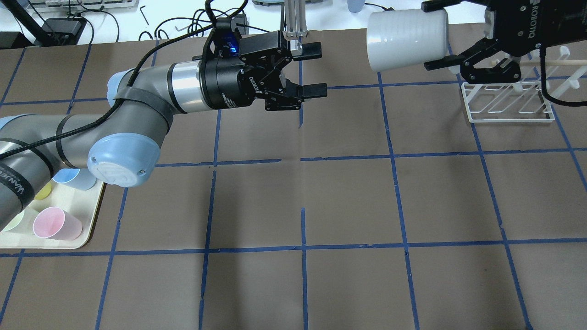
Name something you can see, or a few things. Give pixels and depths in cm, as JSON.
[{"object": "aluminium frame post", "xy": [296, 12], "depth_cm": 97.8}, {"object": "blue cup on desk", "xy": [355, 6], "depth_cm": 118.9}, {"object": "black allen key", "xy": [141, 8], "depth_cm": 129.0}]
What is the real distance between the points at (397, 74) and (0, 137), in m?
0.934
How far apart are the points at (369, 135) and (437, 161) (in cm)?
19.1
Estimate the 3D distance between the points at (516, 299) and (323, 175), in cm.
51.8
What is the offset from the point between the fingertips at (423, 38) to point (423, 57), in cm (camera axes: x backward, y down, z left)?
0.4, 2.4, 0.2
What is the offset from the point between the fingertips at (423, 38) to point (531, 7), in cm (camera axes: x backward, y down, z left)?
4.1, -1.7, -9.8
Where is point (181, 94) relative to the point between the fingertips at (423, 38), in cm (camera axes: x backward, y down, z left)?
-7.8, 4.9, 31.5
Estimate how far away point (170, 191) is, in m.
0.866
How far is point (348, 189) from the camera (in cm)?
84.0
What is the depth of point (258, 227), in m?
0.811
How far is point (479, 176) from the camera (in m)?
0.836
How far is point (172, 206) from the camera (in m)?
0.849
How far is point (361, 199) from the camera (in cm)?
83.0
